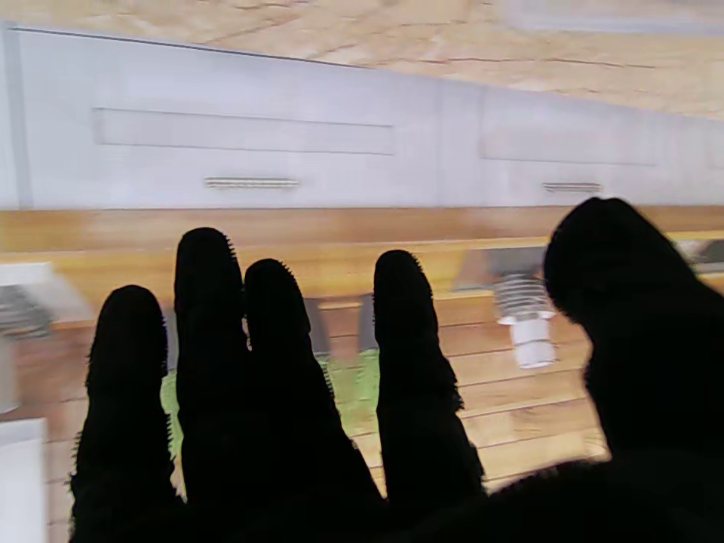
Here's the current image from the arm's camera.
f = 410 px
Q1. For this image, determine the depth of the spot at 191,153. (in m) Use a full sentence.
A1. The distance from the camera to the spot at 191,153 comes out to 0.322 m.

Q2. For this image, determine the depth of the spot at 551,343. (in m) Use a full sentence.
A2. The distance from the camera to the spot at 551,343 comes out to 0.436 m.

Q3. For this image, determine the depth of the spot at 515,288. (in m) Use a full sentence.
A3. The distance from the camera to the spot at 515,288 comes out to 0.426 m.

